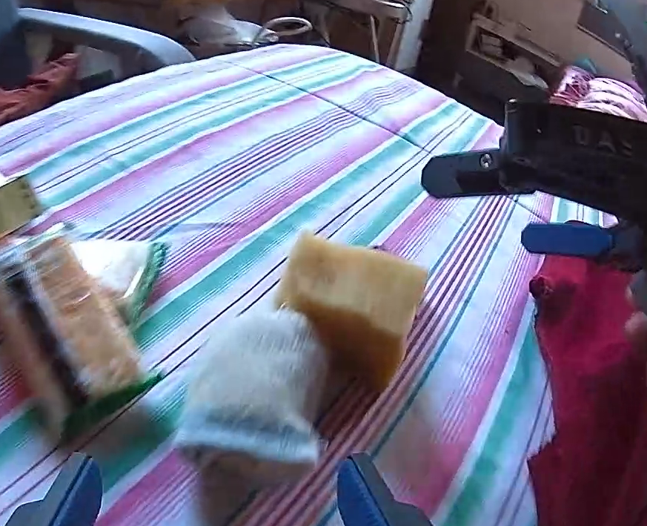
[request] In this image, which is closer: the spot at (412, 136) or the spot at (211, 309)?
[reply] spot at (211, 309)
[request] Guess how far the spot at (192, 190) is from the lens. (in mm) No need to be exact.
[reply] 319
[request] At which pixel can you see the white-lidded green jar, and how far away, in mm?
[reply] no white-lidded green jar in view
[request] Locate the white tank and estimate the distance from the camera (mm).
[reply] white tank not found
